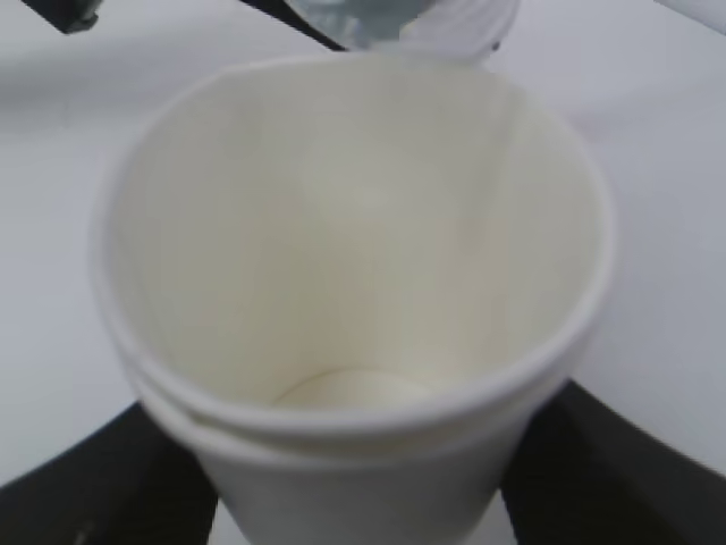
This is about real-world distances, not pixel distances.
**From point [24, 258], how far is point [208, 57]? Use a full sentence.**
The direct distance between point [24, 258] and point [208, 57] works out to 20.5 cm.

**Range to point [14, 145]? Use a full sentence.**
The estimated depth of point [14, 145] from the camera is 32.5 cm.

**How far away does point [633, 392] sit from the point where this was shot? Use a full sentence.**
The distance from the camera to point [633, 392] comes out to 21.3 cm.

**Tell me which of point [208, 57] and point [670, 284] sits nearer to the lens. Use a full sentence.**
Out of point [208, 57] and point [670, 284], closest to the camera is point [670, 284].

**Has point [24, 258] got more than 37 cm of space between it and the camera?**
No.

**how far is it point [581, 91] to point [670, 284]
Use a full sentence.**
The estimated distance from point [670, 284] to point [581, 91] is 16.5 cm.

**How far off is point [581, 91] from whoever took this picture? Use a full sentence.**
The camera is separated from point [581, 91] by 36.5 cm.

